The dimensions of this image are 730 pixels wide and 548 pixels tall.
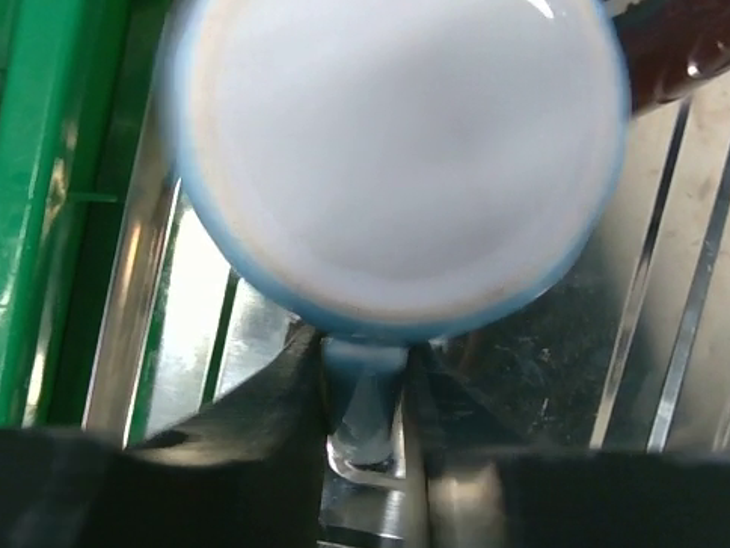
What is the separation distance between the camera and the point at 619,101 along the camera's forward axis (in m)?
0.096

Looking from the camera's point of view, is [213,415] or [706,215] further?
[706,215]

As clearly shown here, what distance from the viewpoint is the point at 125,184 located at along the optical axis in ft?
0.577

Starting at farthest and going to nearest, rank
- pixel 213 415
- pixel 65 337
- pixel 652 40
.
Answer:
pixel 65 337 > pixel 652 40 > pixel 213 415

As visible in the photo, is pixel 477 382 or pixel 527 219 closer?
pixel 527 219

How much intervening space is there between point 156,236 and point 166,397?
51mm

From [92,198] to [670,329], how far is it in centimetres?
18.3

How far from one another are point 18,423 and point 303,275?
0.266 ft

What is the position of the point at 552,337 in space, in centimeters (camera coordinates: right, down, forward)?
(6.2, 2.1, 19.3)

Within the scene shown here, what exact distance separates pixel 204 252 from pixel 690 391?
0.551 ft

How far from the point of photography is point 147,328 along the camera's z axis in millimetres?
185

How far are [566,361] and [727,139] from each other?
91 millimetres

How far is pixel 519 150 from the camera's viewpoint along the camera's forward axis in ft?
0.314

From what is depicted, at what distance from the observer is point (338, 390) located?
12.2 cm

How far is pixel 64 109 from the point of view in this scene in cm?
12.3

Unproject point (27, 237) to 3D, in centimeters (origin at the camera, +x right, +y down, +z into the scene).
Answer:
(-6.9, -0.7, 12.3)

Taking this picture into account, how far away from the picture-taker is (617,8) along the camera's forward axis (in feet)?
0.366

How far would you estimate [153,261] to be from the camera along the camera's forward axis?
0.599 ft

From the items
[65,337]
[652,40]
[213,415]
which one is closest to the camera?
[213,415]

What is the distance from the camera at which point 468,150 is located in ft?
0.314

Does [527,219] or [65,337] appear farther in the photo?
[65,337]

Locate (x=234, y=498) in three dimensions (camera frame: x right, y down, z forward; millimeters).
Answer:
(-15, 25, 67)

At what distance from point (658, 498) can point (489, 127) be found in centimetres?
7.3
